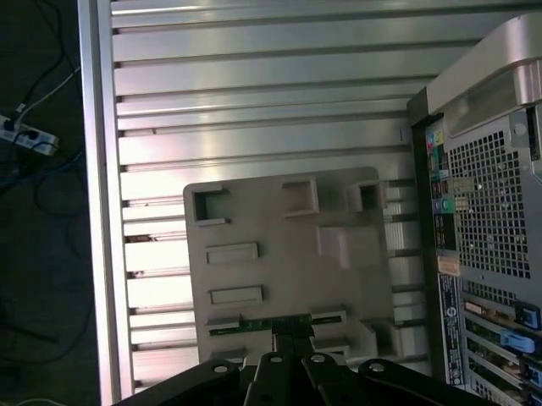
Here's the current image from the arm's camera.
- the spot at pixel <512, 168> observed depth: 24.1 cm
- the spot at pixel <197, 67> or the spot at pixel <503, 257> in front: the spot at pixel <503, 257>
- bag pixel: not in view
